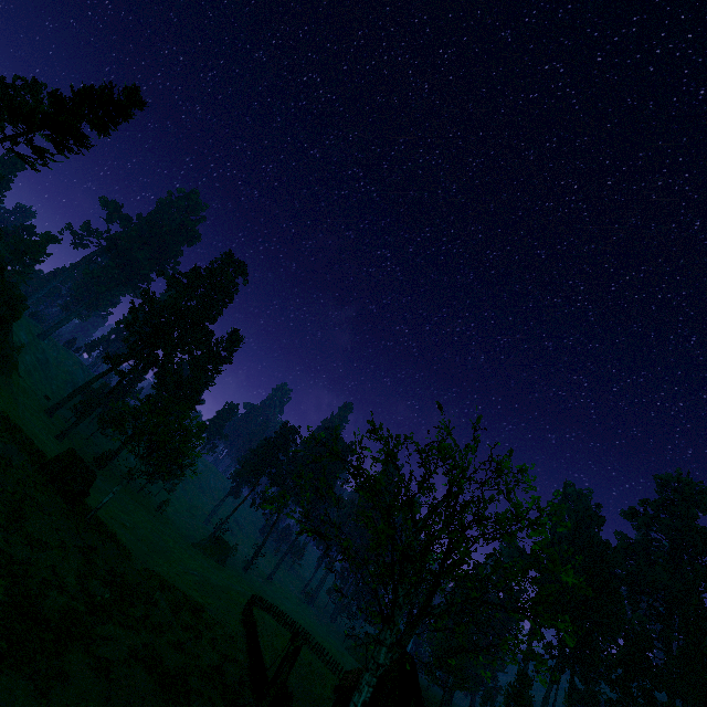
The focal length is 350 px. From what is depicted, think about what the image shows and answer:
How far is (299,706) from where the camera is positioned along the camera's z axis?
31500 millimetres

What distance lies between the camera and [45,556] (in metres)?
17.9

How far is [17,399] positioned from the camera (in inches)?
1248

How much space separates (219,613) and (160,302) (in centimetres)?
4899

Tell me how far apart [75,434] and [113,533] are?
4207 centimetres

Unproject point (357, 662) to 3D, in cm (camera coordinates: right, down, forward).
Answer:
(72, 5721, 6550)

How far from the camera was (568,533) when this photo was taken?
77.0 m

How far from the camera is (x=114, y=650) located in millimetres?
15344

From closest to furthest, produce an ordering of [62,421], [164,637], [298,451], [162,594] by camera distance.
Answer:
[298,451] → [164,637] → [162,594] → [62,421]

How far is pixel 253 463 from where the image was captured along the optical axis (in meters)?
77.6

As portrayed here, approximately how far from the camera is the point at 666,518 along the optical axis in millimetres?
72812

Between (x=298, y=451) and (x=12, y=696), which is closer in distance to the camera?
(x=12, y=696)

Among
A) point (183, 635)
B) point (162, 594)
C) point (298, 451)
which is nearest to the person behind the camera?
point (298, 451)

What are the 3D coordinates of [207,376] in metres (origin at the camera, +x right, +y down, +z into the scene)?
(-29.09, 4.50, 70.25)

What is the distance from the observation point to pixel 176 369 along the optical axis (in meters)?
65.1

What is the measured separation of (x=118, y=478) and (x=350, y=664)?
50544mm

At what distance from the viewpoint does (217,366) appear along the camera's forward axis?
67.6 metres

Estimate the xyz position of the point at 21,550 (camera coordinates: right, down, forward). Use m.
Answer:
(-15.71, 9.33, 16.73)

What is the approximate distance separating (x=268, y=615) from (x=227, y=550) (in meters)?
26.6

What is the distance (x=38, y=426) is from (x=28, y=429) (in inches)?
358

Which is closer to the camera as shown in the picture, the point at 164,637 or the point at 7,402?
the point at 164,637

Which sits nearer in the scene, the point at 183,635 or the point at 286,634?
the point at 183,635

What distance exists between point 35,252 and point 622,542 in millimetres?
135364
